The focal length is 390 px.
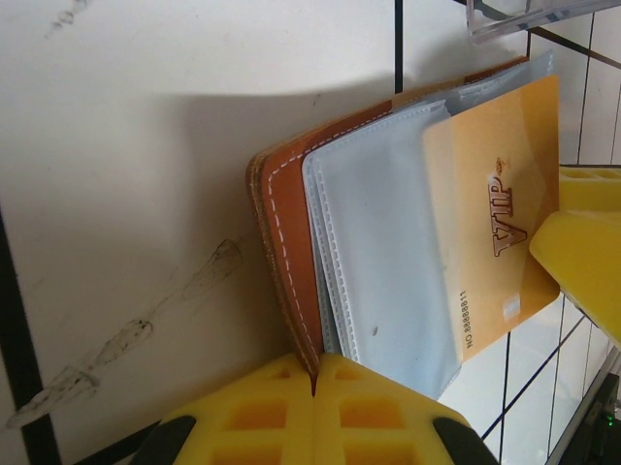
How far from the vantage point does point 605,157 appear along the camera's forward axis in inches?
11.80

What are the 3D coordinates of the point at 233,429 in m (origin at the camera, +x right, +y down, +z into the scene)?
(-0.013, 0.033, 0.065)

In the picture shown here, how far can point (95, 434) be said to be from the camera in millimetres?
68

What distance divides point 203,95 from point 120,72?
0.59 inches

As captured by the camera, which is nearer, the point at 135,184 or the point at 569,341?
the point at 135,184

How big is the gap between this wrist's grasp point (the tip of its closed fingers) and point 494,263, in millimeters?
72

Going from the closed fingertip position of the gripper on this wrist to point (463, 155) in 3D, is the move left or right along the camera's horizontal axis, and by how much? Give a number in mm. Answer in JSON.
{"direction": "right", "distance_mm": 42}

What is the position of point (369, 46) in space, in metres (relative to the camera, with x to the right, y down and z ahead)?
(0.016, -0.050, 0.102)

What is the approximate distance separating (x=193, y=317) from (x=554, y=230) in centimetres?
10.4

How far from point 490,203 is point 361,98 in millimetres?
52

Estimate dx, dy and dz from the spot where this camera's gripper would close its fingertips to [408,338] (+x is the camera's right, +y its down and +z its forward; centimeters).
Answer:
(2.6, -0.5, 1.2)

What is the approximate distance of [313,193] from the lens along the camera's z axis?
0.245ft

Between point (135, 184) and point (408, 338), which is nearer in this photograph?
point (135, 184)

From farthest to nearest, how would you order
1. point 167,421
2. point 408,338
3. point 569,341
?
point 569,341 → point 408,338 → point 167,421

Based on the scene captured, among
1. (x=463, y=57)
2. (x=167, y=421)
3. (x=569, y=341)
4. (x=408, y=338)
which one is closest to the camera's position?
(x=167, y=421)

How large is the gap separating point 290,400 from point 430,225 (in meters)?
0.06

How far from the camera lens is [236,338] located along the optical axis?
8.6 centimetres

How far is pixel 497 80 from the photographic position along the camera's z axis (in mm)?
112

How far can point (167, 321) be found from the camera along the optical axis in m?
0.07

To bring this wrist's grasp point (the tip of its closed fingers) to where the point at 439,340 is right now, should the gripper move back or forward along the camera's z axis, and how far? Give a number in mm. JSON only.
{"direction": "forward", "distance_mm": 25}

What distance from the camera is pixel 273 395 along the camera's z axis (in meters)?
0.07

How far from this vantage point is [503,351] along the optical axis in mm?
202

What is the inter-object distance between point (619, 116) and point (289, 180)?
364 millimetres

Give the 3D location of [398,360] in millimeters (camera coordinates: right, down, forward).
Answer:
(24, 34, 104)

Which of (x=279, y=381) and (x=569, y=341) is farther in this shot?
(x=569, y=341)

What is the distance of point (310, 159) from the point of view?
73 mm
